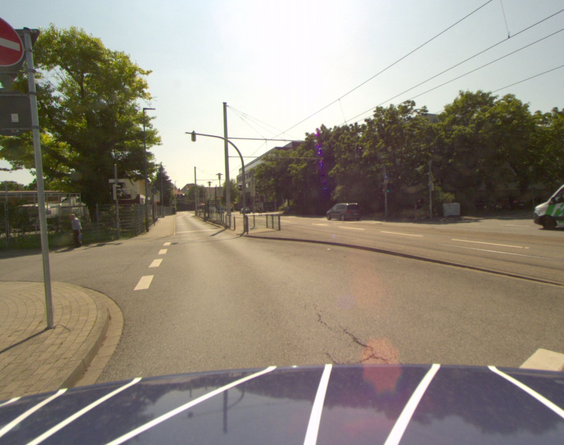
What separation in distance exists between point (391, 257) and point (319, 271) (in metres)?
2.53

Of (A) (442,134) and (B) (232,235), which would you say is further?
(A) (442,134)

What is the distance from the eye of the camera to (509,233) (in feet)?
46.1

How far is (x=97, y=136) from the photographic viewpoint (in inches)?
899

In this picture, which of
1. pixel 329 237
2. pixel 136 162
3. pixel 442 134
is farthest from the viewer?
pixel 442 134

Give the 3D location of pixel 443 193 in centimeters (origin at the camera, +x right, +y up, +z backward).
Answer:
(1697, 300, -3088)

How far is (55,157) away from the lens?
2481cm

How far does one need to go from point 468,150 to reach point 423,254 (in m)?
30.8

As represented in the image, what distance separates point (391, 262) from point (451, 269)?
1930 millimetres

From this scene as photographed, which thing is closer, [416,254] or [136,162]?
[416,254]

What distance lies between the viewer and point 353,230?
57.8 ft

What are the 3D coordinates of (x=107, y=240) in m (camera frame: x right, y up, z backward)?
(-9.71, -0.98, -19.99)

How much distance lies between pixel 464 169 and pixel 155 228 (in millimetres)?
28846

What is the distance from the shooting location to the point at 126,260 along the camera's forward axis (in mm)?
12660

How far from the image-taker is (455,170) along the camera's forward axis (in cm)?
3087

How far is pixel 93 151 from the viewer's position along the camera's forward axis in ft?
85.1

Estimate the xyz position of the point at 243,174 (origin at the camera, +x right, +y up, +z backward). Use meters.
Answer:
(-2.34, 3.13, -21.05)

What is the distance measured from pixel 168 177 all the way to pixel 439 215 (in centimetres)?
7098

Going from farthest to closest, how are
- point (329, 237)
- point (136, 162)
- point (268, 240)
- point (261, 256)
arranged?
point (136, 162)
point (268, 240)
point (329, 237)
point (261, 256)

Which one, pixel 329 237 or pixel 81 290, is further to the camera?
pixel 329 237

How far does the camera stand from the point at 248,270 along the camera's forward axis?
899 centimetres

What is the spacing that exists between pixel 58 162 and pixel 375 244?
77.2 feet

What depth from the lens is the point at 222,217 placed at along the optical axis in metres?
30.2
